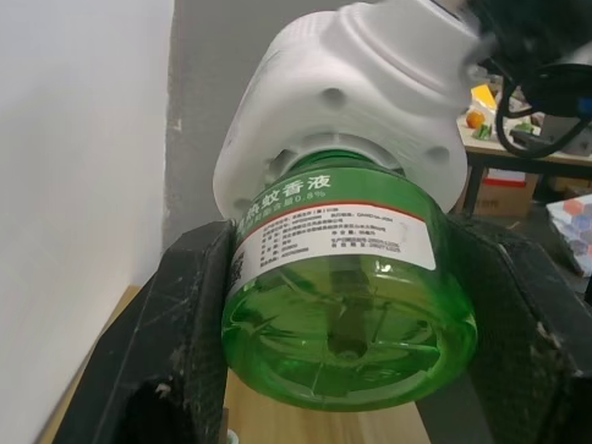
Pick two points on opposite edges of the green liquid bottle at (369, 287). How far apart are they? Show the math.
Actual size ≈ 3.8 cm
Opposite edges: (232, 265), (472, 304)
Size in pixels = √((472 - 232)² + (304 - 265)²) = 243 px
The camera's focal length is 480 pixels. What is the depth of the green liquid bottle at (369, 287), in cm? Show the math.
Distance = focal length × actual size / size in pixels = 480 × 3.8 / 243 = 7.5 cm
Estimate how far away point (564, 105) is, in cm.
30.7
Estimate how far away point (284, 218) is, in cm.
7.8
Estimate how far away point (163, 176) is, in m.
0.636
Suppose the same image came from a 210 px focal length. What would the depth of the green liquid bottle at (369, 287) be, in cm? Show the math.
Distance = focal length × actual size / size in pixels = 210 × 3.8 / 243 = 3.3 cm
